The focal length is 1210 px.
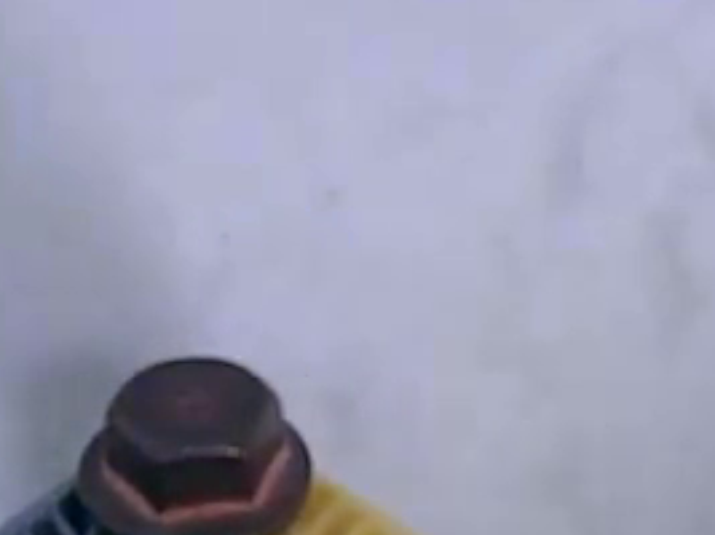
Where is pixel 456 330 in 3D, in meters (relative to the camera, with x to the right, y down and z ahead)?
(0.011, 0.007, 0.139)

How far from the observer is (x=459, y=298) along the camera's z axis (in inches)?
5.42

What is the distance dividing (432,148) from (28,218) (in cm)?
4.5

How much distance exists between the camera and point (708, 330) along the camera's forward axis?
0.463 feet

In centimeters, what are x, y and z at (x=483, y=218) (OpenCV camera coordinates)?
(1.4, -0.5, 13.4)

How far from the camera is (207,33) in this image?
0.408ft

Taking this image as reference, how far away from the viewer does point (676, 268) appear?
5.43 inches

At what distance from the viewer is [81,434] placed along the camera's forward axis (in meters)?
0.141

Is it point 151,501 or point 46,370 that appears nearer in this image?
point 151,501

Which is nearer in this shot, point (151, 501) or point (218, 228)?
point (151, 501)

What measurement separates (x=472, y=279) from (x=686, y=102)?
29 mm

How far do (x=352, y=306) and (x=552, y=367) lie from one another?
0.081 ft

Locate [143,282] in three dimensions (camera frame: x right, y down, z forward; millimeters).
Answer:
(-24, 2, 135)

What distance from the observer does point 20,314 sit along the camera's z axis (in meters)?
0.135

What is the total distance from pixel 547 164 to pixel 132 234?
0.150ft

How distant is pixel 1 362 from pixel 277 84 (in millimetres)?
46

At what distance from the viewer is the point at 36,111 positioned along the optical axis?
126 millimetres

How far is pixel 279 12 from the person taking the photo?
12.4 cm

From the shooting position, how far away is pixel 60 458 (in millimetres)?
143

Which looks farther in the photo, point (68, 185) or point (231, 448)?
point (68, 185)
